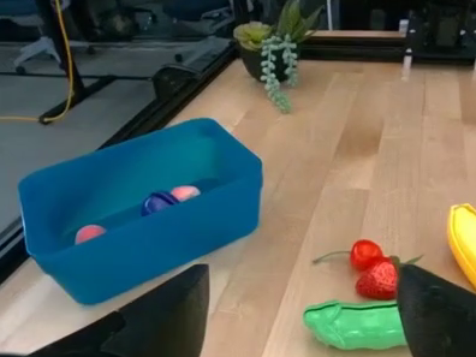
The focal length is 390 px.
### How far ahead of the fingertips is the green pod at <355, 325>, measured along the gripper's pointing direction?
10.8 cm

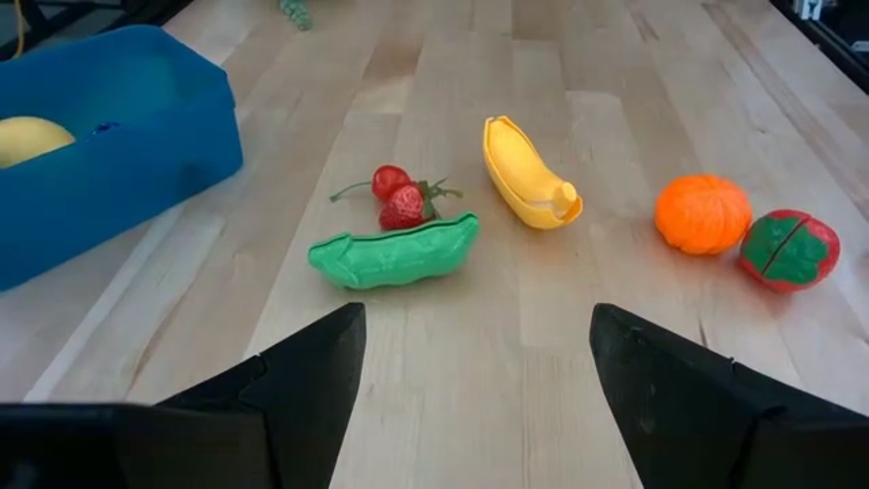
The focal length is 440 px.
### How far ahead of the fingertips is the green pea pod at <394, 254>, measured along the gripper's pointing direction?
11.8 cm

